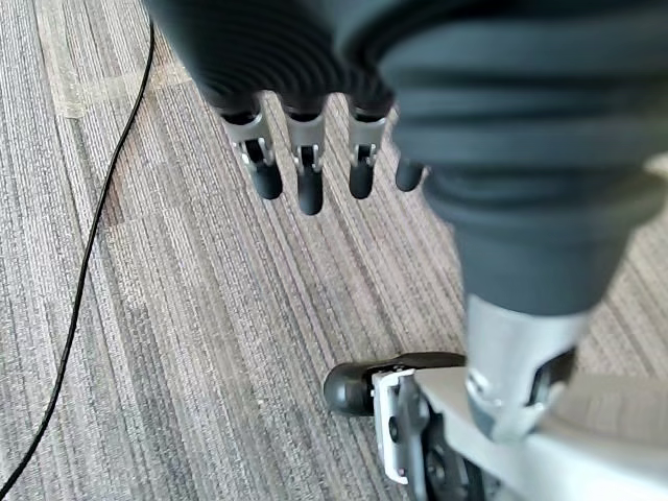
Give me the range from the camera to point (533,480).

14.2 cm or so.

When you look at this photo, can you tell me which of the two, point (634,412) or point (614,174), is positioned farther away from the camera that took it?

Looks like point (634,412).

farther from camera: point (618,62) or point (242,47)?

Farther: point (242,47)

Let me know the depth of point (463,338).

40.9 cm.

